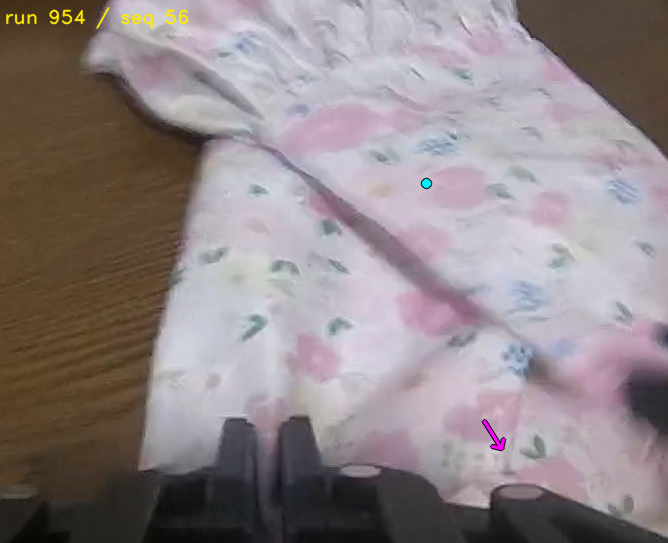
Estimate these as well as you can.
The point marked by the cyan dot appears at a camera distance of 21.1 cm.
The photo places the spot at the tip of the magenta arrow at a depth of 15.6 cm.
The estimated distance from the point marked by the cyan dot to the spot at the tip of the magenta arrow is 8.4 cm.
